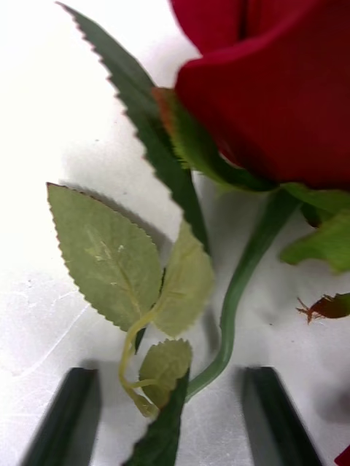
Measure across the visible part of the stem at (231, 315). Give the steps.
True size ≈ 7.5 cm
Edges: (197, 391), (286, 195)
Size in the image = √((286 − 197)² + (391 − 195)²) = 215 px
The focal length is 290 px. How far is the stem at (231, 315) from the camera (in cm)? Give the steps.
Depth = focal length × true size / size in the image = 290 × 7.5 / 215 = 10.1 cm
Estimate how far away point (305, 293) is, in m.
0.10
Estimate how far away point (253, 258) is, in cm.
9.6
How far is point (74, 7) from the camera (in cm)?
8.6
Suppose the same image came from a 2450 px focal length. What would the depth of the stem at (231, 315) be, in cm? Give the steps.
Depth = focal length × true size / size in the image = 2450 × 7.5 / 215 = 85.5 cm
